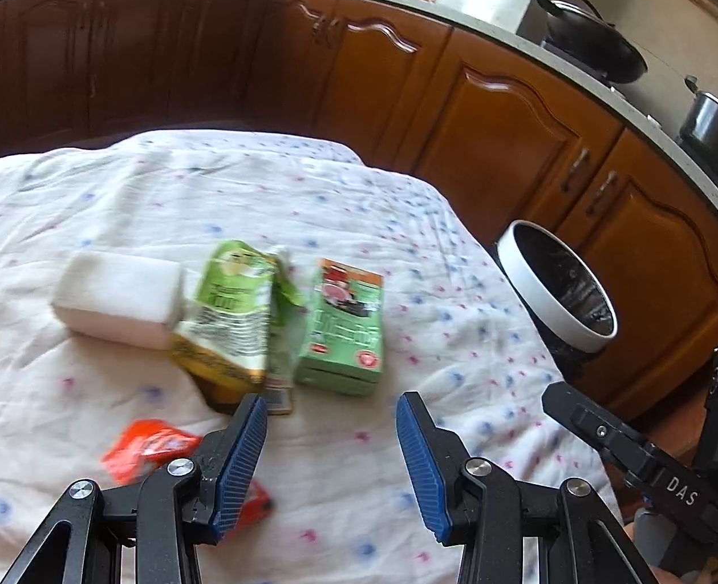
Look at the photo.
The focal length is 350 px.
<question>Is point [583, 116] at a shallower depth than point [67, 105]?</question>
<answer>yes</answer>
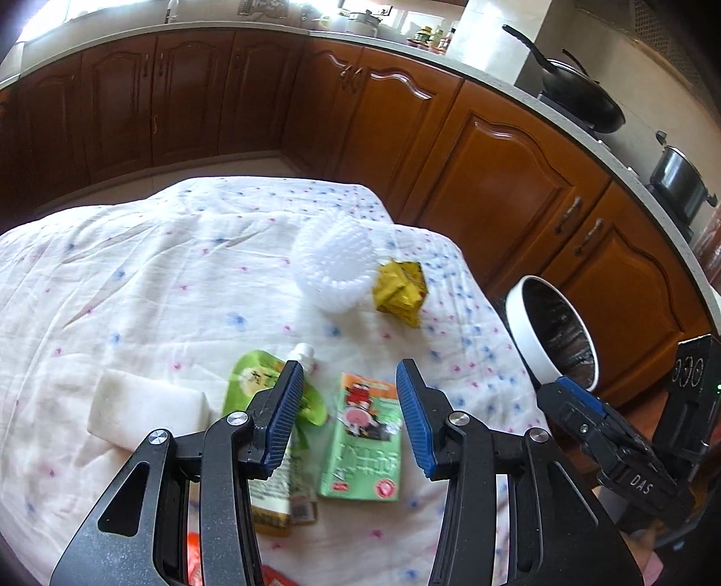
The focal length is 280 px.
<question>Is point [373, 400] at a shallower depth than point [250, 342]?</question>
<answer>yes</answer>
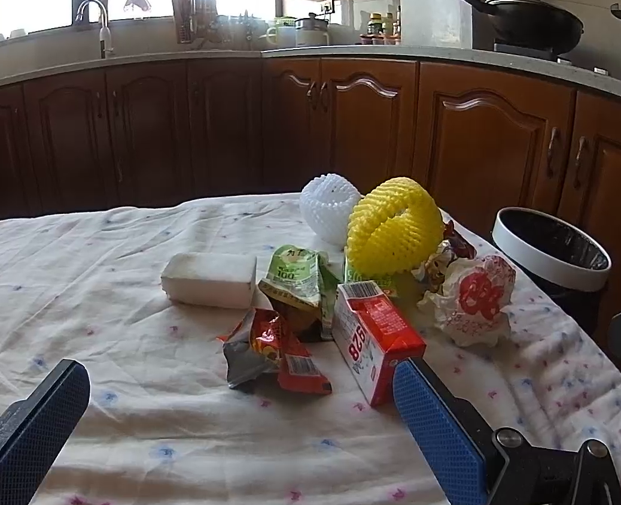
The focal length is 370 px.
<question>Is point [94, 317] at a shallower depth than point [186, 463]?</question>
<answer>no</answer>
